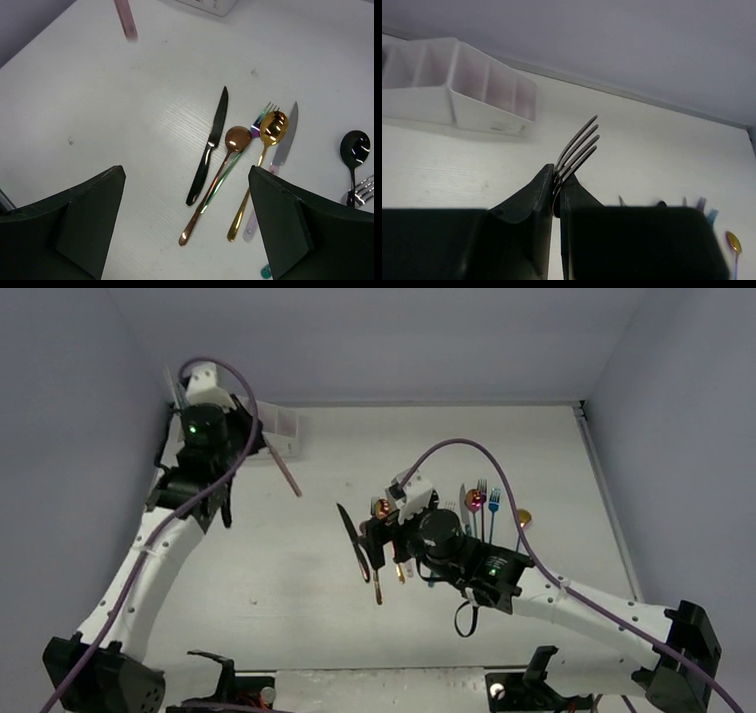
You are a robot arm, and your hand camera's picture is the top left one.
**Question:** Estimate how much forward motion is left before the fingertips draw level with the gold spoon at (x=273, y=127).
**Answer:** 16.3 centimetres

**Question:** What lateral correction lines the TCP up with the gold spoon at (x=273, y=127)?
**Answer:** right by 13.4 centimetres

